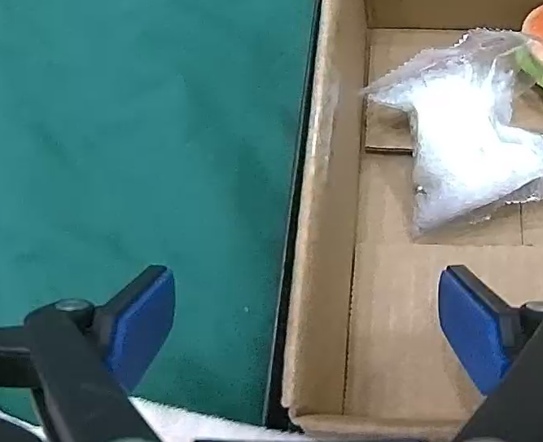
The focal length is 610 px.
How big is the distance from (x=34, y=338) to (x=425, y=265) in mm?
175

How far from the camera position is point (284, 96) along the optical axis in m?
0.29

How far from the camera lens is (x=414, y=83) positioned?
226 mm

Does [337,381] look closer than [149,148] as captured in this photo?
Yes

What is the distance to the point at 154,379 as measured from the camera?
10.25 inches

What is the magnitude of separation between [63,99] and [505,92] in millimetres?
235

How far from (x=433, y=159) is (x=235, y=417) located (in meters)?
0.13

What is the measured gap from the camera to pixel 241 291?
0.27 metres

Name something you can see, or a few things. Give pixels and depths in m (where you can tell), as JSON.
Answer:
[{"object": "clear plastic bag", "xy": [464, 149]}, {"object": "green sheet", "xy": [7, 76], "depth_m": 0.342}]

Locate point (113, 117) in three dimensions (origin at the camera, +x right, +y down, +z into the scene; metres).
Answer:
(-0.085, -0.054, 0.314)

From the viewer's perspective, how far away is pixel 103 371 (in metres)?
0.08

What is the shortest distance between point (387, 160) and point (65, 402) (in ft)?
0.68

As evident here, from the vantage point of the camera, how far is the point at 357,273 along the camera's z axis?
239mm

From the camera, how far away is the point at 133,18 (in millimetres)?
333

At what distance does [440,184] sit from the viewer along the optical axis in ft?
0.73

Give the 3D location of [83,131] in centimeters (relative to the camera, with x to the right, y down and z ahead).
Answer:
(-10.2, -4.6, 31.5)

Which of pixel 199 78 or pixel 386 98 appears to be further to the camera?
pixel 199 78

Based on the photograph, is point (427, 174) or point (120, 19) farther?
point (120, 19)
